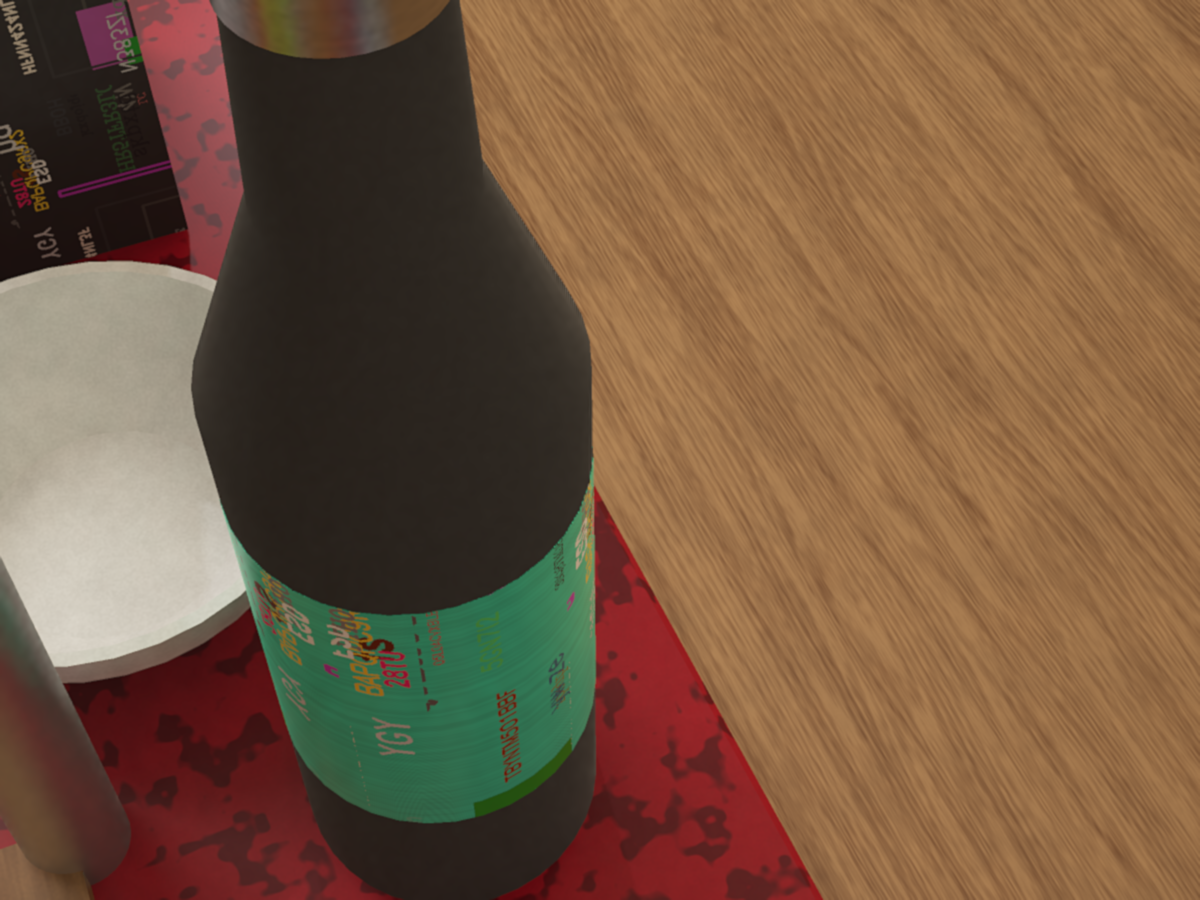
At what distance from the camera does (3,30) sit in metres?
0.42

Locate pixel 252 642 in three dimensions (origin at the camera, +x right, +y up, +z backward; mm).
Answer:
(-76, -42, -418)

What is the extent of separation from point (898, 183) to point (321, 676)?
59.50 inches

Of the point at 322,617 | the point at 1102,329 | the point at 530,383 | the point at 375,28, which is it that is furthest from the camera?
the point at 1102,329

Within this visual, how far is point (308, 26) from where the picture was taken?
0.21 meters

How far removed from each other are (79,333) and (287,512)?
189 millimetres

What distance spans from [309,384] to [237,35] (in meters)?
0.05

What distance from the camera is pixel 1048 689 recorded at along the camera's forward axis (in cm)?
146.2

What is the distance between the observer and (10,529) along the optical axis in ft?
1.41

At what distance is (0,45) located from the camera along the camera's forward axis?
42.1cm

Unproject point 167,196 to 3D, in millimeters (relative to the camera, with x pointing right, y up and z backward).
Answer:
(-107, 63, -475)

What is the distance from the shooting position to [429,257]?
0.25 metres

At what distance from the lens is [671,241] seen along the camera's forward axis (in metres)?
1.72

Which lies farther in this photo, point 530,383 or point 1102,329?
point 1102,329

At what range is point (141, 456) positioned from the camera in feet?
1.45

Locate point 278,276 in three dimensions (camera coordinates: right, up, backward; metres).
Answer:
(-0.042, 0.023, -0.251)

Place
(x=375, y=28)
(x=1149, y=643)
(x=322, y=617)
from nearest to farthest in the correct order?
(x=375, y=28), (x=322, y=617), (x=1149, y=643)

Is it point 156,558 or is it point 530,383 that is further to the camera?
point 156,558

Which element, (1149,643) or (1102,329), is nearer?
(1149,643)

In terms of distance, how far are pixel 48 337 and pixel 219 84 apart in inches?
4.29

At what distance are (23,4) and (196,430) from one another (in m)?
0.10

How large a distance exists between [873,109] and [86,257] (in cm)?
141.9

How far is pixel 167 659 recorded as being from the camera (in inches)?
15.35
